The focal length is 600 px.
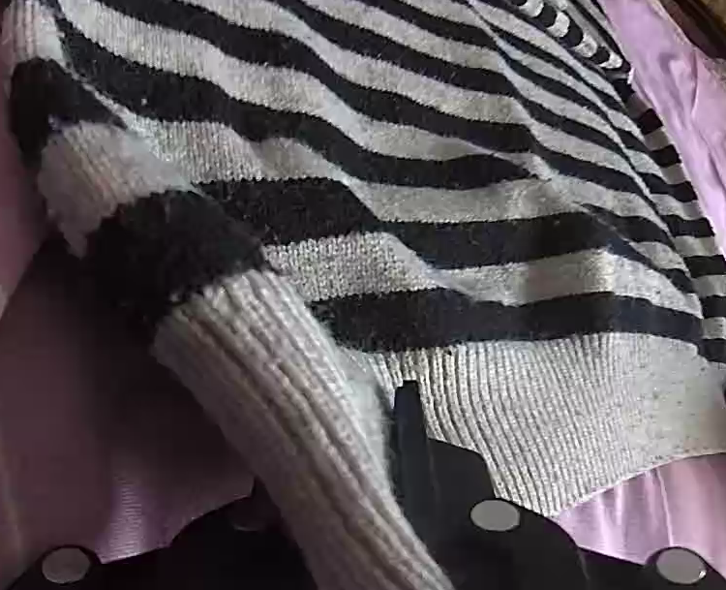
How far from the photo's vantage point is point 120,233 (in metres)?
0.08

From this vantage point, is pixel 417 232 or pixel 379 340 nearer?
pixel 379 340

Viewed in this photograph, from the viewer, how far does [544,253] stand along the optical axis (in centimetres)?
18.2

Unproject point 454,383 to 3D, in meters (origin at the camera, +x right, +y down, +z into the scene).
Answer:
(0.022, 0.021, 0.140)

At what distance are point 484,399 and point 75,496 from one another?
0.10 metres

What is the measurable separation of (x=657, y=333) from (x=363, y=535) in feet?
0.62

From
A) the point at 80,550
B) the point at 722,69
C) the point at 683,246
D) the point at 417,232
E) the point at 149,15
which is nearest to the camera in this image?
the point at 80,550

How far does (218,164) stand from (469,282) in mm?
74

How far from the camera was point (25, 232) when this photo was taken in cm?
9.1

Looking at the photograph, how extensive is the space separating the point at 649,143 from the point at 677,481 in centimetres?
24.6

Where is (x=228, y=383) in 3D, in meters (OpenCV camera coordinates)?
(-0.018, 0.012, 0.077)

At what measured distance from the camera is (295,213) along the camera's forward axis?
0.13 meters

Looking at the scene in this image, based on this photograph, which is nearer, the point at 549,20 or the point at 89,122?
the point at 89,122

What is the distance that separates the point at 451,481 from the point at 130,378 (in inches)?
2.25

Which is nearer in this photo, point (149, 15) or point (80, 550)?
point (80, 550)

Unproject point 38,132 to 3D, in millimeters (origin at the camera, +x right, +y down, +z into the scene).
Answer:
(-52, -25, 83)

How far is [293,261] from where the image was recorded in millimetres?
122

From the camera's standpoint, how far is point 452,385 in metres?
0.14

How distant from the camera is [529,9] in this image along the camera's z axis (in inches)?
12.62

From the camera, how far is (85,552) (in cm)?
7.4

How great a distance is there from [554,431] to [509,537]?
0.279 ft

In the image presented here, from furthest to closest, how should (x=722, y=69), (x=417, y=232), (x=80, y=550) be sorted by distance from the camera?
(x=722, y=69) → (x=417, y=232) → (x=80, y=550)

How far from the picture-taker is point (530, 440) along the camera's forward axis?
0.15m
